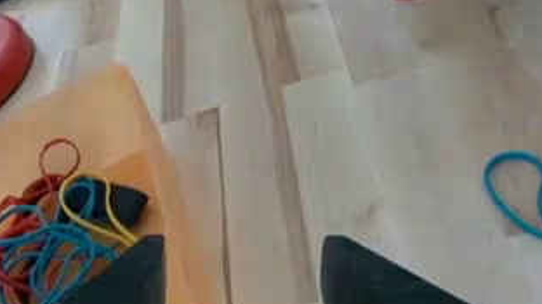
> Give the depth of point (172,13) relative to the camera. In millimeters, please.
That's 472 millimeters.
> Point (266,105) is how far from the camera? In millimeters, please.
I'd estimate 369 millimeters.
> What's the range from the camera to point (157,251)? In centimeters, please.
About 9 centimeters.
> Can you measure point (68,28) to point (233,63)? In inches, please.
8 inches or so.
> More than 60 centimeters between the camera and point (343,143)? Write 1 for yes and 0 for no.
0
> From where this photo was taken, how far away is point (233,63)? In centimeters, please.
Roughly 41 centimeters.
